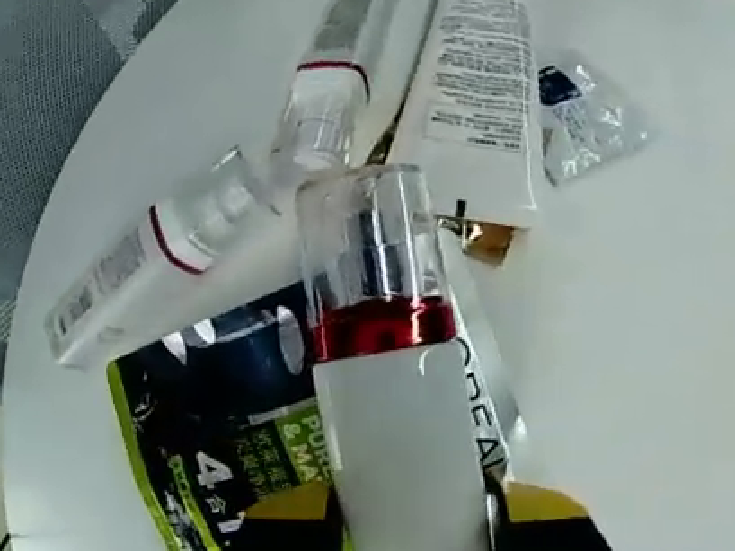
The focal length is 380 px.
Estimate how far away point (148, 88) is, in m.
0.151
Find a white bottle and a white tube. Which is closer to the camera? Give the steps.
White bottle: pixel (390, 354), depth ≈ 9.1 cm
White tube: pixel (469, 128), depth ≈ 12.2 cm
Compare the depths: 9.1 < 12.2
Closer to the camera: white bottle
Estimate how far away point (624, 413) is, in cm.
12.6
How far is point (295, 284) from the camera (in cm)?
12.9
